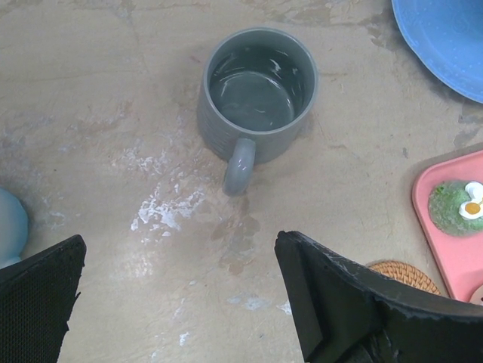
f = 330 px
Q: Would lining up on the grey-green mug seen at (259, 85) mean heading right?
(a) Yes
(b) No
A: a
Q: How far to the side of the end effector does the pink tray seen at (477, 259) lie?
(a) left: 27.4 cm
(b) right: 27.4 cm
A: b
Q: How far forward is the pink tray, measured from the fingertips along where the gripper points?
(a) 12.1 cm
(b) 4.6 cm
(c) 7.5 cm
A: c
Q: Would a 41 cm advance of the TCP along its approach vector fall short of the grey-green mug?
(a) Yes
(b) No
A: b
